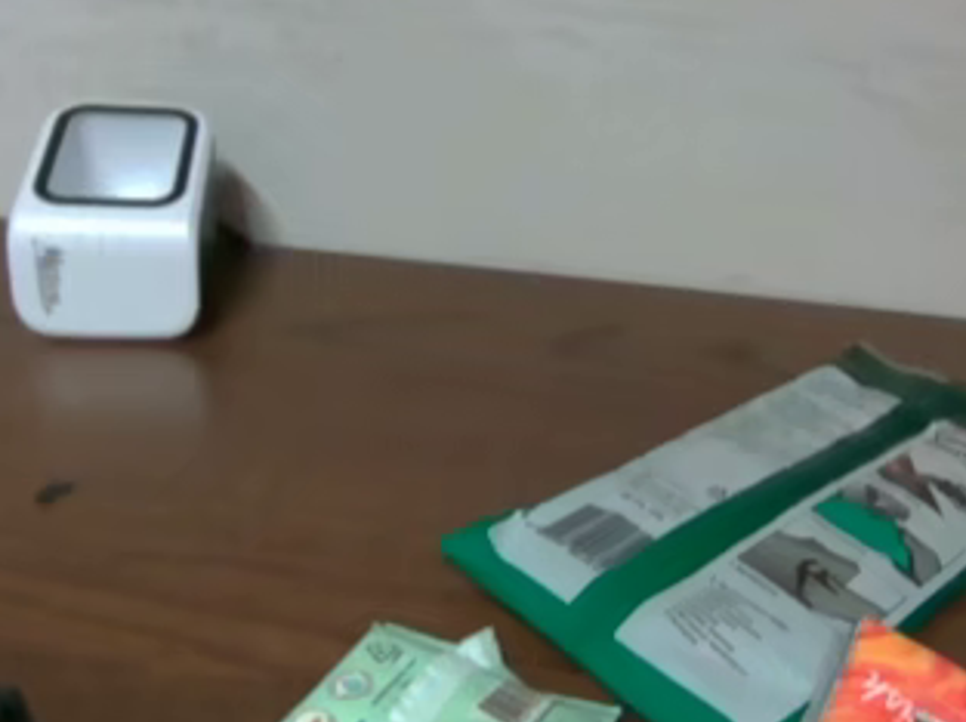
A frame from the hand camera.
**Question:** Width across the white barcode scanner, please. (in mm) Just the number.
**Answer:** 88

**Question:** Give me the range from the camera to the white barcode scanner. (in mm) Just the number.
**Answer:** 477

